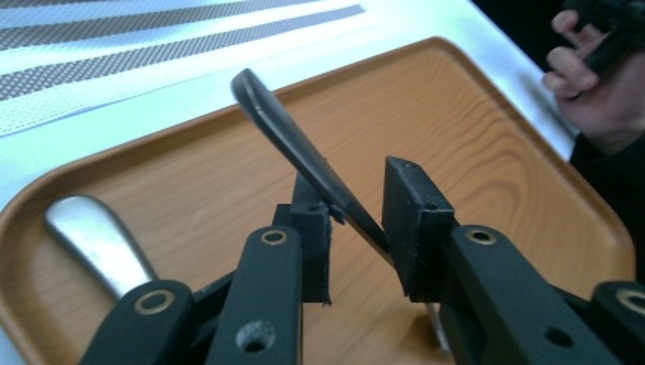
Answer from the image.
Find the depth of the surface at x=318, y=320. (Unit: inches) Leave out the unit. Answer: 5.4
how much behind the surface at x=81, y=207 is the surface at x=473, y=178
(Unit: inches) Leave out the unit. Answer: 5.3
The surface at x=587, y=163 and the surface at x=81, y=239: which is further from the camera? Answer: surface at x=587, y=163
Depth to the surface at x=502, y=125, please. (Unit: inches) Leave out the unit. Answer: 12.4
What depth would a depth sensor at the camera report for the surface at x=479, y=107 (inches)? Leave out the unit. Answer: 12.3
